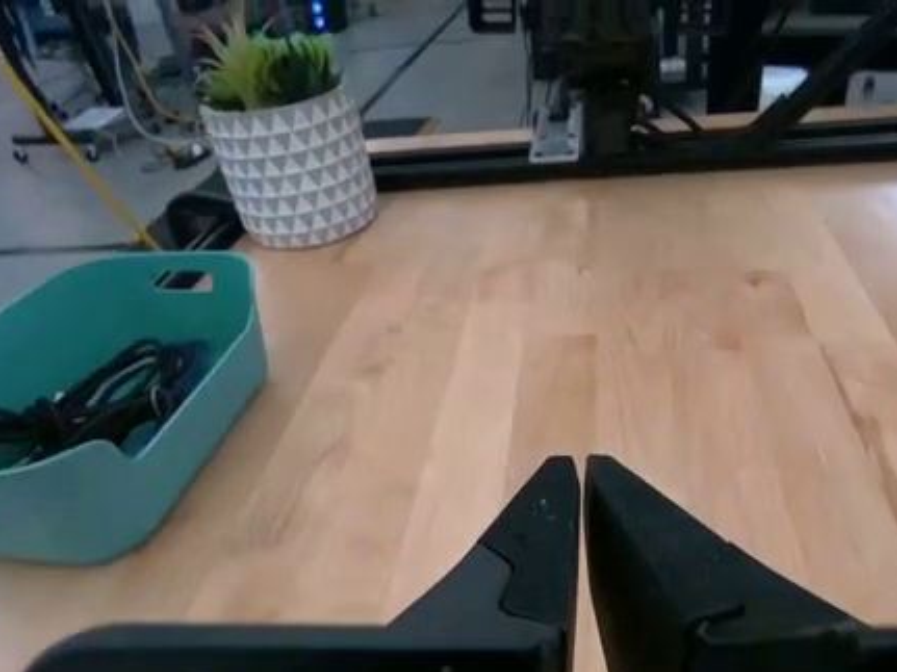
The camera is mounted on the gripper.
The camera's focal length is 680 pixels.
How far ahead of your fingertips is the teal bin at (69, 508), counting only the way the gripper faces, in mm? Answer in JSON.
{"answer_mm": 167}
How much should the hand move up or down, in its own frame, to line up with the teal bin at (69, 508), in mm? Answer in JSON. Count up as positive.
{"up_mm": -102}
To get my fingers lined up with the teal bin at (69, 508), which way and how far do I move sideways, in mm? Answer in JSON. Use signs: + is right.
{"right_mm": -214}
